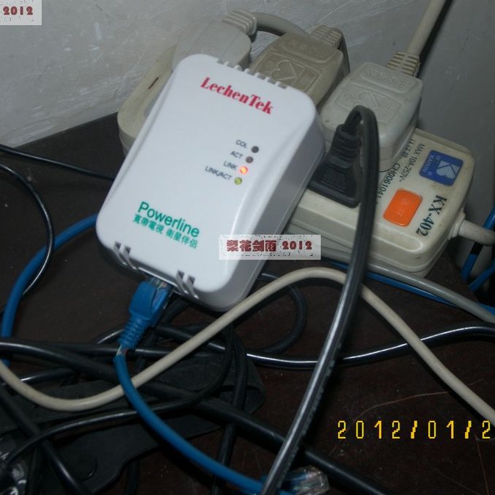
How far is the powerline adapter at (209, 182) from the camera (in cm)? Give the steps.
Edges: (264, 77), (161, 280)
Actual size ≈ 10.1 cm
Size in the image = √((264 - 161)² + (280 - 77)²) = 228 px
Focal length ≈ 1140 px
Distance from the camera = focal length · actual size / size in the image = 1140 · 10.1 / 228 = 50.5 cm
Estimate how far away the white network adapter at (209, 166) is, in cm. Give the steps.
Edges: (267, 78), (161, 281)
Actual size ≈ 10.1 cm
Size in the image = √((267 - 161)² + (281 - 78)²) = 229 px
Distance from the camera = focal length · actual size / size in the image = 1140 · 10.1 / 229 = 50.3 cm
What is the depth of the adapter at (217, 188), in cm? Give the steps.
Edges: (264, 77), (161, 280)
Actual size ≈ 10.1 cm
Size in the image = √((264 - 161)² + (280 - 77)²) = 228 px
Distance from the camera = focal length · actual size / size in the image = 1140 · 10.1 / 228 = 50.5 cm
